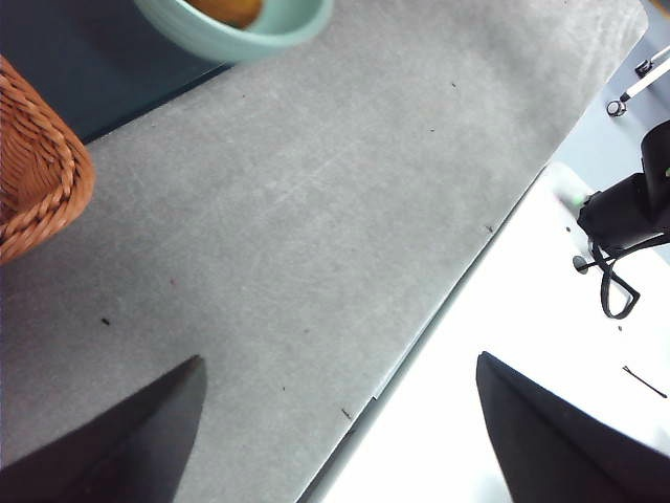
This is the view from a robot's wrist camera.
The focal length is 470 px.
Operator: The desk located at (315, 210) — depth? (Unit: centimetres) Return JSON.
Robot: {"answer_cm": 36.2}
Operator: Estimate the real-world distance between the surface at (554, 388) and the desk located at (315, 210). (Unit: centimetres) Return JSON.
Robot: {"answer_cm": 24.6}
Operator: Say the depth of the surface at (628, 319). (Unit: centimetres) Return JSON.
Robot: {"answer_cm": 46.9}
